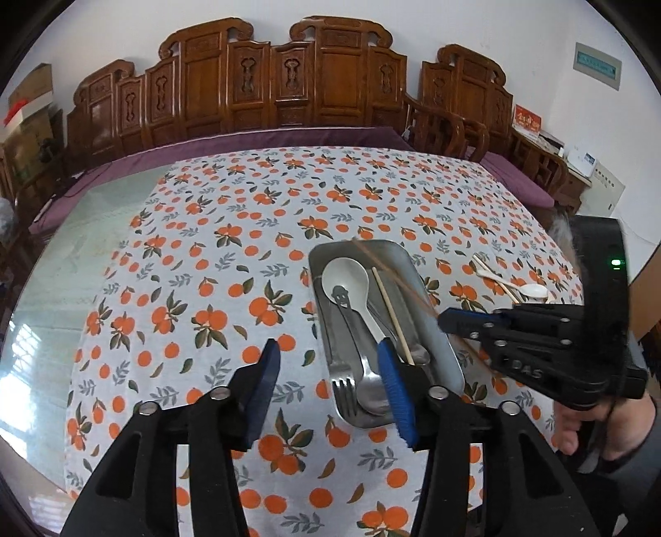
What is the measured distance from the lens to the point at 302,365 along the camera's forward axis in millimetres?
257

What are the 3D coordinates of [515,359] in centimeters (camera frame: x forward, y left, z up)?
(11.9, -11.3, -4.8)

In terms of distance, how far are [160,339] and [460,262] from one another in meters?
0.45

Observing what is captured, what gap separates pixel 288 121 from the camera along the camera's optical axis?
42.49 inches

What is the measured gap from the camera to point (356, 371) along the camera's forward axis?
254mm

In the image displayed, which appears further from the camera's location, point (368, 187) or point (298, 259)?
point (368, 187)

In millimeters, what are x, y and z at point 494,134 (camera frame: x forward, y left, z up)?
(1172, -1051, 942)

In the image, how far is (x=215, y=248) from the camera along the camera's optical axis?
359 millimetres

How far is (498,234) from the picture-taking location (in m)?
0.45

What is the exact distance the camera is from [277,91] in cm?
98.0

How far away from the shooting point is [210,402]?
75mm

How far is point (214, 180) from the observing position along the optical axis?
1.629 feet

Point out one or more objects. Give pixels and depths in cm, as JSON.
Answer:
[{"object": "fork", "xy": [345, 386], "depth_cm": 22.9}, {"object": "metal tray", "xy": [428, 329], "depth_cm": 28.3}, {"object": "metal spoon", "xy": [369, 393], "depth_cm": 23.3}, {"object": "pale chopstick", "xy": [390, 310], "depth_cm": 30.1}, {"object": "white ceramic spoon", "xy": [345, 285], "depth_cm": 31.3}, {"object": "dark brown chopstick", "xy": [392, 273], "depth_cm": 33.8}]

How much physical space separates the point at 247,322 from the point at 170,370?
111mm

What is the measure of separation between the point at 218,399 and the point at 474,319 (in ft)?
0.60

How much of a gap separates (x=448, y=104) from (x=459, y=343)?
1454 mm

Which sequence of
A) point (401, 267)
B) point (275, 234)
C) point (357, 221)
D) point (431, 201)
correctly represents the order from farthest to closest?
point (431, 201), point (357, 221), point (275, 234), point (401, 267)

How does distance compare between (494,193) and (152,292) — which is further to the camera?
(494,193)
